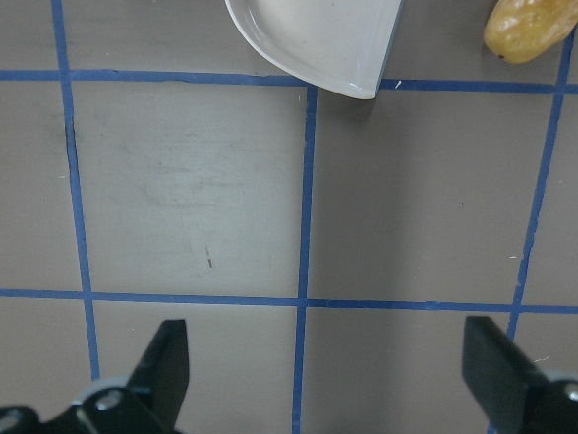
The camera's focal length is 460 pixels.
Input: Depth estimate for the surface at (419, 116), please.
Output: 44.7 cm.
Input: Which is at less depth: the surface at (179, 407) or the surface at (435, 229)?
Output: The surface at (179, 407).
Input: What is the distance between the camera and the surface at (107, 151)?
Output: 46.0 cm.
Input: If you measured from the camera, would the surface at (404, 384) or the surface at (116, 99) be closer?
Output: The surface at (116, 99).
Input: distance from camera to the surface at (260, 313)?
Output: 51.6 cm.
